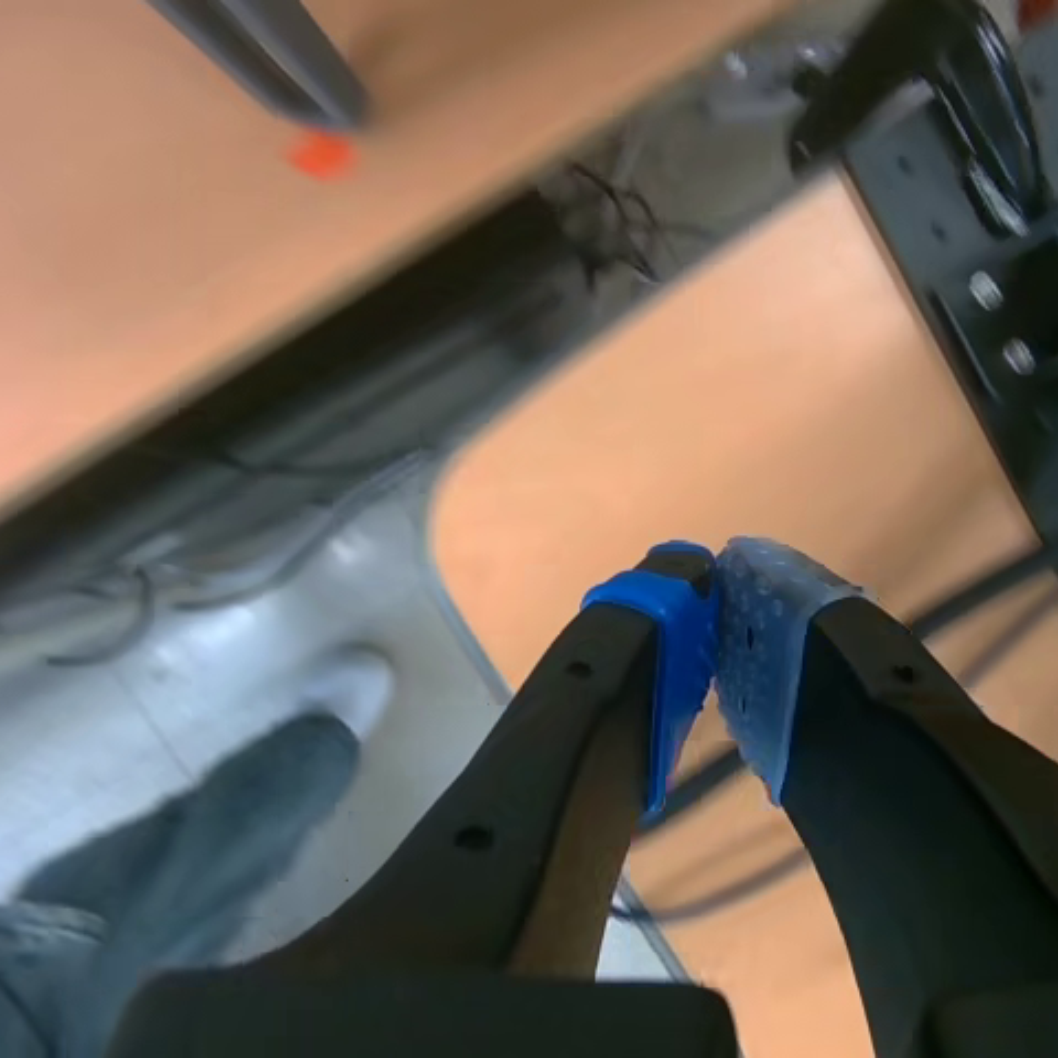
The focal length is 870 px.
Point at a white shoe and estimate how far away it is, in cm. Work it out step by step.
Location: (349, 684)
Opposite edges: (311, 668), (389, 704)
Span in the image = √((389 − 311)² + (704 − 668)²) = 86 px
True span ≈ 11.7 cm
Depth = focal length × true span / span in the image = 870 × 11.7 / 86 = 118.4 cm
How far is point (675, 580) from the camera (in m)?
0.11
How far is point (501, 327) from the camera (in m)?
0.60
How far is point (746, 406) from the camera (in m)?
0.37
